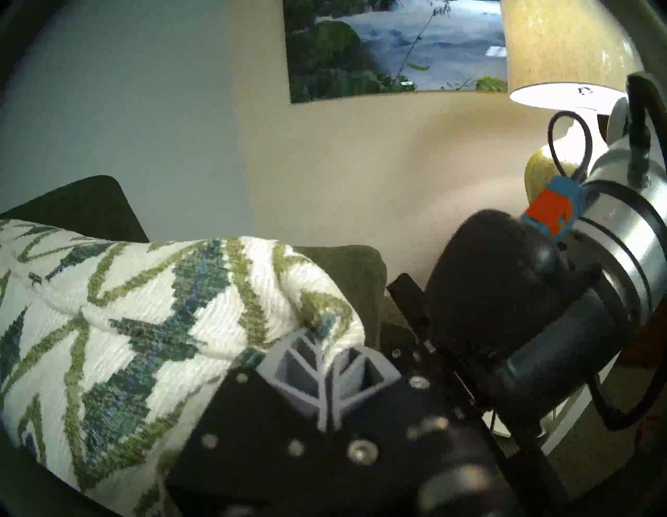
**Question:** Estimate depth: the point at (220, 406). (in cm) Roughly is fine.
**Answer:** Somewhere near 6 cm.

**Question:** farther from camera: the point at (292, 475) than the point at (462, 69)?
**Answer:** no

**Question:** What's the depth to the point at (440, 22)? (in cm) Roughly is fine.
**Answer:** Estimated at 85 cm.

